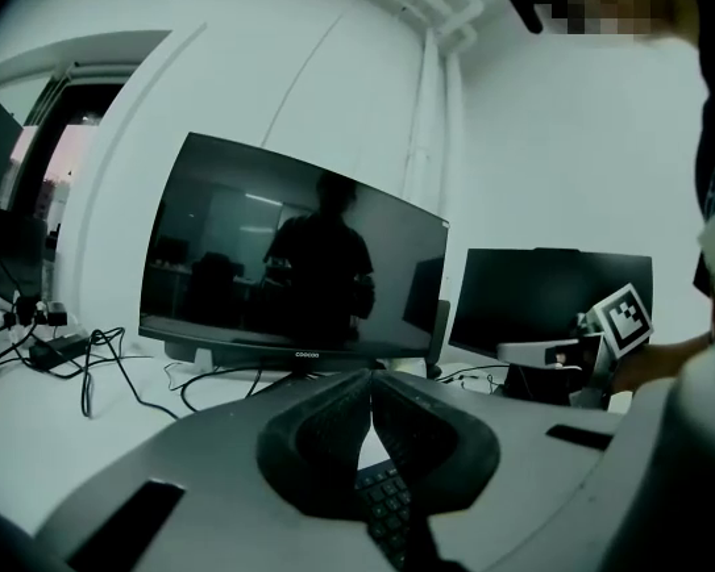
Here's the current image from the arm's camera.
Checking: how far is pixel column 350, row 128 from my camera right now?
23.8 inches
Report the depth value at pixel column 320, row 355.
14.7 inches
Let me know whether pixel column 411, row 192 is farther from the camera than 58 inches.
no
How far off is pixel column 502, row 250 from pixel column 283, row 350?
25.3 inches
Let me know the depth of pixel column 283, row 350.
13.6 inches
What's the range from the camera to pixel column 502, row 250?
20.3 inches
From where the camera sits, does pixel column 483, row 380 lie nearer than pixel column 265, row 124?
no
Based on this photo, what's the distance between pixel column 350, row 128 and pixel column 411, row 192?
13.0 inches
